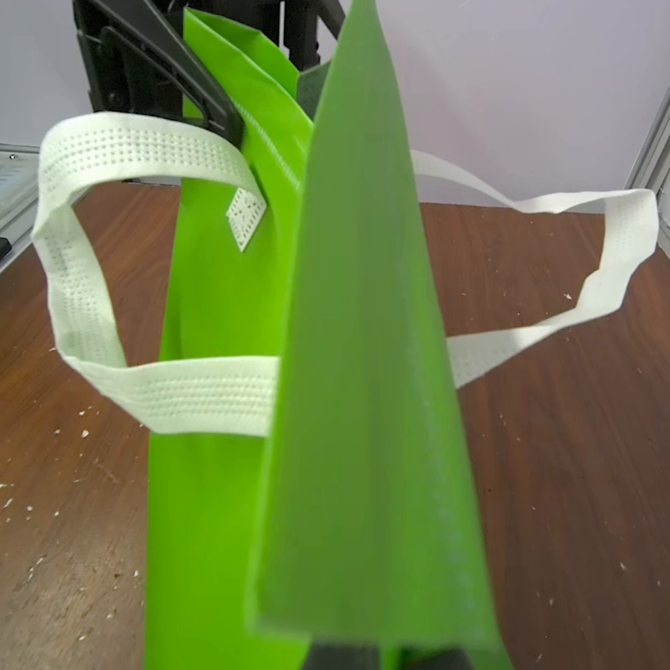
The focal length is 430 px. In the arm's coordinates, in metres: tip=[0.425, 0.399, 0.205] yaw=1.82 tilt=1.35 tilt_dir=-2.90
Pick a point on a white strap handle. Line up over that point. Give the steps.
White strap handle: pixel (139, 160)
Where the gripper would land: below the image
Gap right in the image ≈ -0.065 m
Gap up in the image ≈ 0.074 m
Image right, in the arm's axes = (cos(yaw), sin(yaw)) = (cos(1.82), sin(1.82)) = (-0.247, 0.969)
Image up, in the arm's axes = (-sin(yaw), cos(yaw)) = (-0.969, -0.247)
Move = gap right × image right + gap up × image up = -0.065 × (-0.247, 0.969) + 0.074 × (-0.969, -0.247) = (-0.056, -0.081) m
Goal = tip + move = (0.425, 0.399) + (-0.056, -0.081) = (0.369, 0.318) m
Distance to move = √((-0.056)² + (-0.081)²) = 0.098 m
Lined up before moving (within 0.02 m)? 0.098 ≥ 0.02, so no
